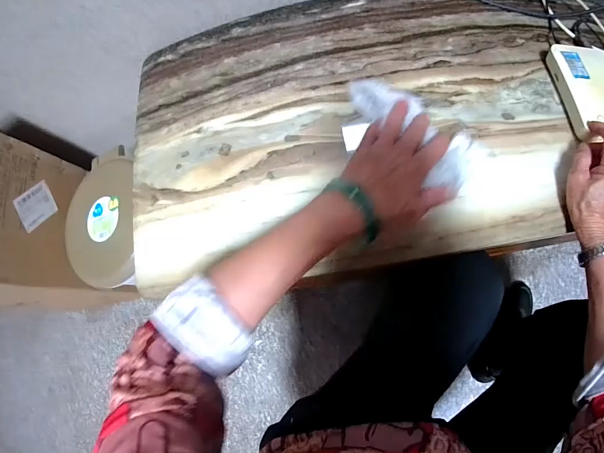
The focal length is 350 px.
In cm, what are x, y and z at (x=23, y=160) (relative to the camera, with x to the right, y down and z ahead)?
(-55.6, -15.1, 53.0)

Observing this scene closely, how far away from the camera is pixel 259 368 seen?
78.9cm

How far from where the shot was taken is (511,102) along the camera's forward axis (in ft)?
1.158

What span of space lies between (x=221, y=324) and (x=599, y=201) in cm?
37.5

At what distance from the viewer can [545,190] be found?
32.5cm

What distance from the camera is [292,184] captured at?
38.8cm

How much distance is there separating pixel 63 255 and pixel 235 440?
0.622m

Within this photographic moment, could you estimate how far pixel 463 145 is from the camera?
13.19 inches

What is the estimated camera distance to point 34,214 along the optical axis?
55.9 cm

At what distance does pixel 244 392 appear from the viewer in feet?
2.594

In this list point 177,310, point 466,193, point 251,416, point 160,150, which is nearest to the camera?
point 177,310

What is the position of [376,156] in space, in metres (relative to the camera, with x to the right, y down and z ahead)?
(0.070, -0.067, 0.323)

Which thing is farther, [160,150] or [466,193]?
[160,150]

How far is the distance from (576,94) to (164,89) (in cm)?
55.3

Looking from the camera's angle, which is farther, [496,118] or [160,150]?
[160,150]

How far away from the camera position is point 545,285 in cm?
67.6

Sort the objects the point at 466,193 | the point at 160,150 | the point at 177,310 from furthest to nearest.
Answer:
the point at 160,150
the point at 466,193
the point at 177,310

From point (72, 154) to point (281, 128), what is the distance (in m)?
0.535

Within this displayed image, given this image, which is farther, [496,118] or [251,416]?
[251,416]

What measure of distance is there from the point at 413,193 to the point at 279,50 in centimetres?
27.5

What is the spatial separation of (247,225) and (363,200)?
0.147 meters

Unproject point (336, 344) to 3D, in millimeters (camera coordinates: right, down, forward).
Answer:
(80, 275, 784)

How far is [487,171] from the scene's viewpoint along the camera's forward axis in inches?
13.40
